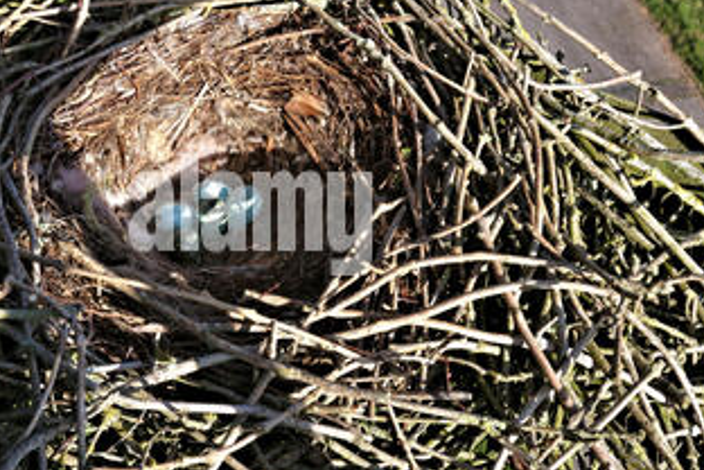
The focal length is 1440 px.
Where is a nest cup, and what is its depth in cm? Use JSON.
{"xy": [224, 157], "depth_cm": 96.6}
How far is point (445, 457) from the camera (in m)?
0.719
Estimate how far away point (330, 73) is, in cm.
91.0
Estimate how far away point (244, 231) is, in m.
0.930
